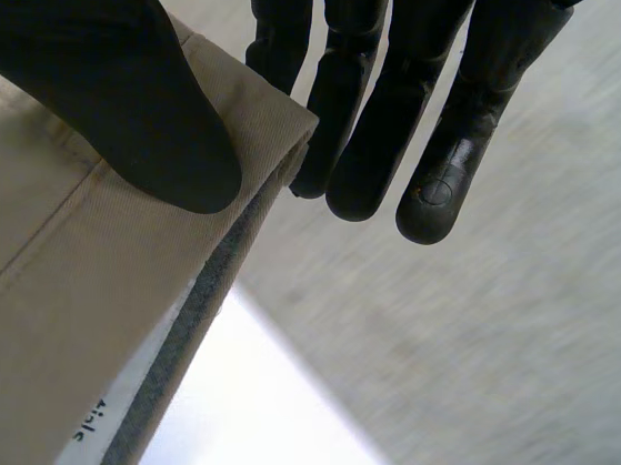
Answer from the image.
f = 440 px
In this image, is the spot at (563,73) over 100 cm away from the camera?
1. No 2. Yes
1. No
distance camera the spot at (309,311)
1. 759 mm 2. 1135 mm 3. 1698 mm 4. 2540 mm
1. 759 mm
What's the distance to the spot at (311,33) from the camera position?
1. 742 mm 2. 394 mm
1. 742 mm
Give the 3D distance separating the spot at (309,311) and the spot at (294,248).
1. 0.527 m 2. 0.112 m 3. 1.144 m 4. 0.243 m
2. 0.112 m
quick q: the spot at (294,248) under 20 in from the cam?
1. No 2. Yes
1. No
